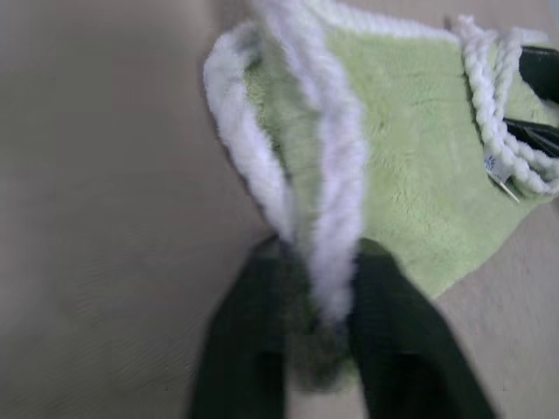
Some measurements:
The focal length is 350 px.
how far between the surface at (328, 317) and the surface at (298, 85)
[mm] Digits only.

59

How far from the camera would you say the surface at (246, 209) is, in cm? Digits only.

9.3

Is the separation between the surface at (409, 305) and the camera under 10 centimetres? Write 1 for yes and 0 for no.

1

